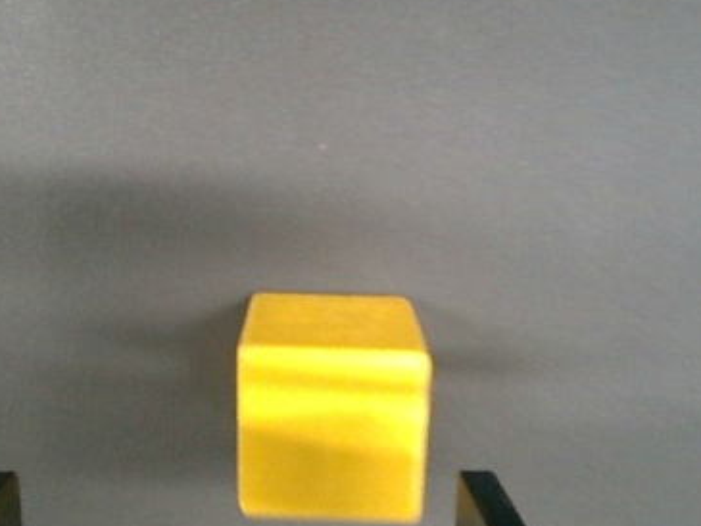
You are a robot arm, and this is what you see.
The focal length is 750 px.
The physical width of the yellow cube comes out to 4.6 cm.
